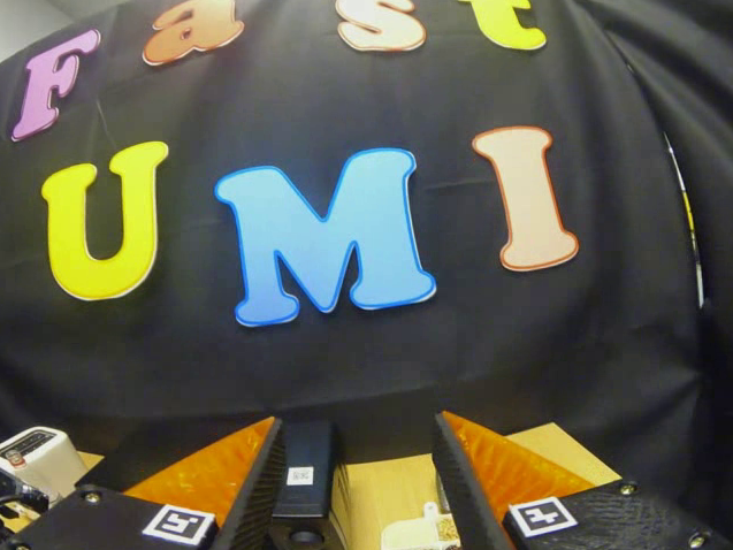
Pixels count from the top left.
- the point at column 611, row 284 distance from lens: 69.6 cm
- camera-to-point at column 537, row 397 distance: 69.5 cm
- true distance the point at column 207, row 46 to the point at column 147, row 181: 38.5 cm
